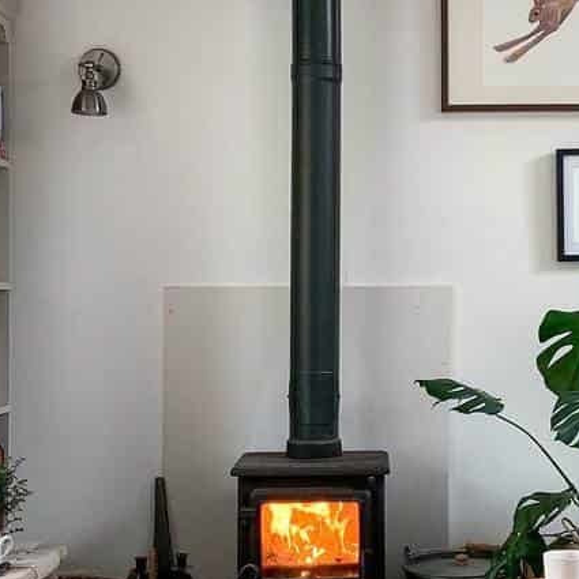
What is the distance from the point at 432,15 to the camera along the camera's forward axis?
4.43 m

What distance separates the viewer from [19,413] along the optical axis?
445 cm

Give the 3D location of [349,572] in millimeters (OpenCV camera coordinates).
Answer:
(170, 803, 3940)

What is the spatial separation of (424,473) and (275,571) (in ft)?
2.29

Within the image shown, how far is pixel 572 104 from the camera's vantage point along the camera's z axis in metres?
4.37

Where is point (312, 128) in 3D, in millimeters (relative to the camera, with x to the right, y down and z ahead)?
(69, -476, 4115)

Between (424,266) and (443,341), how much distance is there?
0.81ft

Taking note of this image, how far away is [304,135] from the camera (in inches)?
162

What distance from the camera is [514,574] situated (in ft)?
12.5

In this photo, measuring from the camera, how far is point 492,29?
4.38m

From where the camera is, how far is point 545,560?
2.91 metres

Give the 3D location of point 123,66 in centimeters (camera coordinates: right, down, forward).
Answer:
(-53, -71, 443)

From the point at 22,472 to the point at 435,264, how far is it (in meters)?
1.48

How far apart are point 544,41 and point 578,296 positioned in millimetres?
813

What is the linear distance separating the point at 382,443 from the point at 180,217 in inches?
38.0

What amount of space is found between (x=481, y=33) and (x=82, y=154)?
1.32 m

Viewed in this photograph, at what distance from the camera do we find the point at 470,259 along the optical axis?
4418 mm

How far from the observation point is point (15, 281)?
444 centimetres
